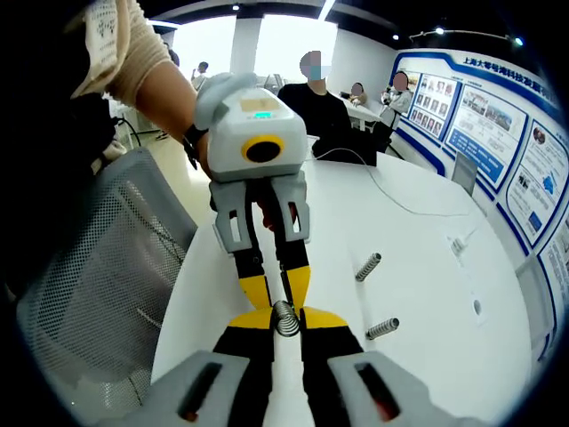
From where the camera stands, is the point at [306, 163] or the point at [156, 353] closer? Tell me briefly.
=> The point at [156, 353], by the look of it.
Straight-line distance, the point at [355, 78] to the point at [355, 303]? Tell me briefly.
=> Just about 4.659 m.
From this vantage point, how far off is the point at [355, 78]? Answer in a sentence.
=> That's 3.162 m.
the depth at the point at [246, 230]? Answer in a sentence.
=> It's roughly 0.146 m from the lens.
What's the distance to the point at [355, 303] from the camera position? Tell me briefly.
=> Approximately 0.232 m.
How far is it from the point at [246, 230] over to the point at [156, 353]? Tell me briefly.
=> Straight line: 0.193 m.
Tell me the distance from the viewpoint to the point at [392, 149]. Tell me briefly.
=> Approximately 3.236 m.
